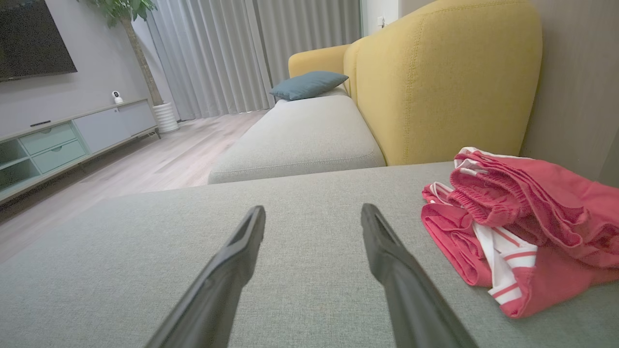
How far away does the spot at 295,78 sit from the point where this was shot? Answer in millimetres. 1851 mm
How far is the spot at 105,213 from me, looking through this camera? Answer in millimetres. 510 mm
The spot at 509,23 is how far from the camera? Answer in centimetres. 45.0 cm
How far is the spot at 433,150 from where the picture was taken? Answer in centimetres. 58.5 cm
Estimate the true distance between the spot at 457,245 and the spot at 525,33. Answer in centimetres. 50.4 cm
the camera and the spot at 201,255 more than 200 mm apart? yes
